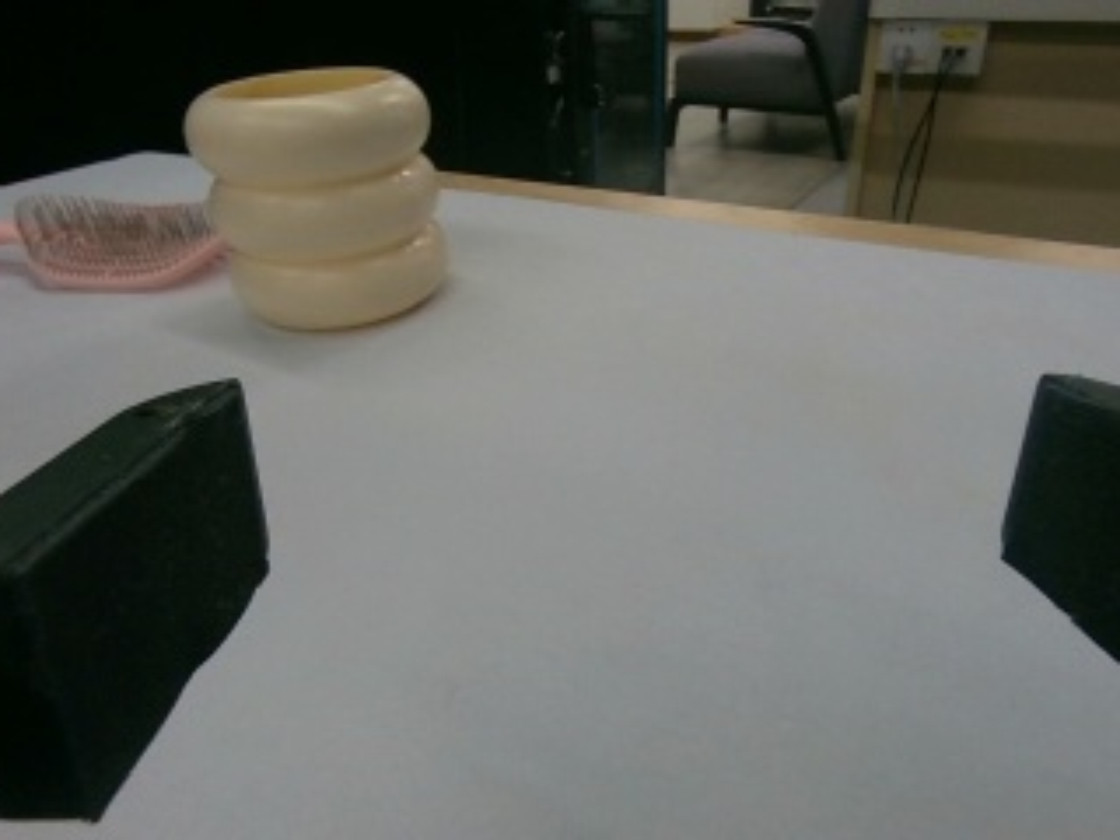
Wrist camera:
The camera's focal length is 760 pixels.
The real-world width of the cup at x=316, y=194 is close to 10 centimetres.
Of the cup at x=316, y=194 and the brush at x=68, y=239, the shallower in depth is the cup.
